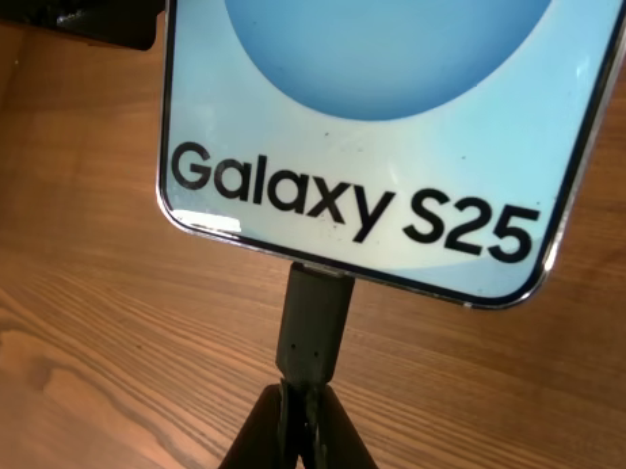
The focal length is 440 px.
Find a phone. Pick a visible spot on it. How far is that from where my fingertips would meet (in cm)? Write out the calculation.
Where the fingertips would meet: pixel (298, 404), depth ≈ 9.5 cm
Phone: pixel (380, 122), depth ≈ 6.9 cm
Ahead = object depth - fingertip depth = 6.9 - 9.5 = -2.6 cm
Right of the fingertips ≈ 1.3 cm
Down from the fingertips ≈ -5.4 cm
Total distance = sqrt(ahead^2 + right^2 + down^2) = sqrt((-2.6)^2 + 1.3^2 + (-5.4)^2) = 6.1 cm
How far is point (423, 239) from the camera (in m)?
0.070
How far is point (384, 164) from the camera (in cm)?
6.9
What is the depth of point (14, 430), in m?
0.556
